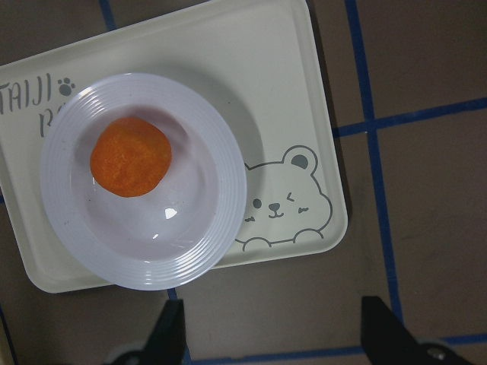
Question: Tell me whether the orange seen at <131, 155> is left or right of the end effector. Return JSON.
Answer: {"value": "left"}

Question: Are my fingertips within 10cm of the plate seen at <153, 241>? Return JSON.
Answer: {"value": false}

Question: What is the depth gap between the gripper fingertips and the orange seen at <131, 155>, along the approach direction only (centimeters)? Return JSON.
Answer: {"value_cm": 15.4}

